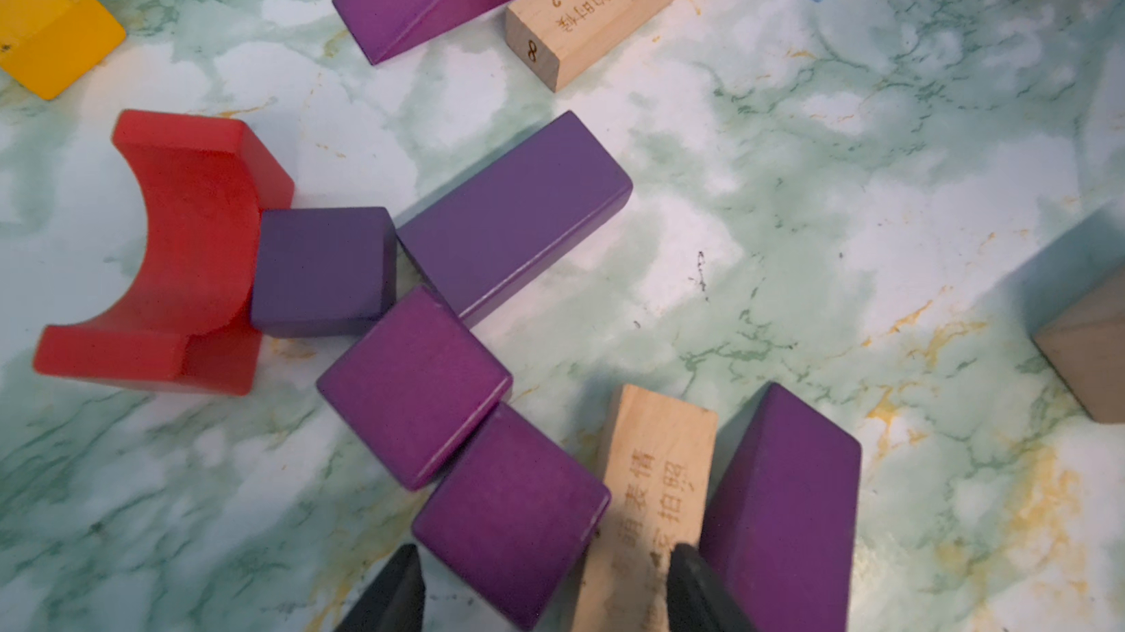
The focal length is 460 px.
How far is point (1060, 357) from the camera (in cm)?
13.8
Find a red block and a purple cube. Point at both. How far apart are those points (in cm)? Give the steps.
Red block: at (174, 337), depth ≈ 9.4 cm
Purple cube: at (508, 520), depth ≈ 9.1 cm
Gap across the image ≈ 7.6 cm
Depth gap = 9.4 − 9.1 = 0.3 cm
Straight-line distance = √(gap across the image² + depth gap²) = √(7.6² + 0.3²) = 7.6 cm
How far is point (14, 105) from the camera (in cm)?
13.5
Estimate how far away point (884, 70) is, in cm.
16.8
